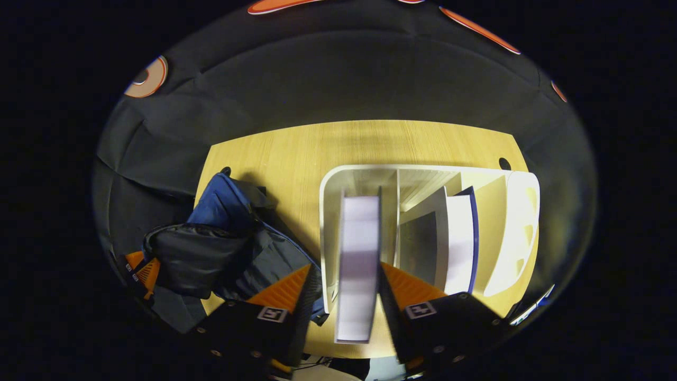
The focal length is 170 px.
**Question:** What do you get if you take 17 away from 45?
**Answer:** Taking 17 away from 45 leaves 28.

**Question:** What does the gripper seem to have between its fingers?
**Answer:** A slim, whitish, box-like item

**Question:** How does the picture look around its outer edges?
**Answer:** Very dark, with fisheye distortion

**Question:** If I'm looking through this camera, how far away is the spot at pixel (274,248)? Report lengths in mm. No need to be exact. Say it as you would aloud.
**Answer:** three hundred thirteen millimetres

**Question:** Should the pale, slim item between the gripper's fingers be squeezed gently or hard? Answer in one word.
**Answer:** Gently

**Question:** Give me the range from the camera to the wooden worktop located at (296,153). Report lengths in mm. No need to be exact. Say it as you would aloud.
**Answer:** four hundred seven millimetres

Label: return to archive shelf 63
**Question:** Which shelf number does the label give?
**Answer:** Shelf 63

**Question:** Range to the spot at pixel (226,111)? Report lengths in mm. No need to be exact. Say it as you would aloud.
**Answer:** two hundred eighty-eight millimetres

